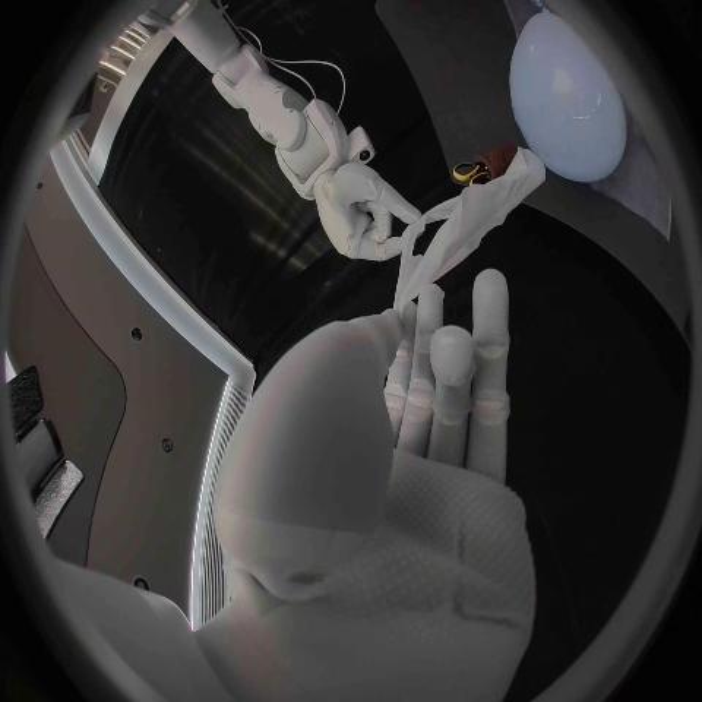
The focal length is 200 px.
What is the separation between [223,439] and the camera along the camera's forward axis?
42.35 inches

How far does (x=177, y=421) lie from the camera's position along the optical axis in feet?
2.88

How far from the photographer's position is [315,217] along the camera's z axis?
1.06 meters
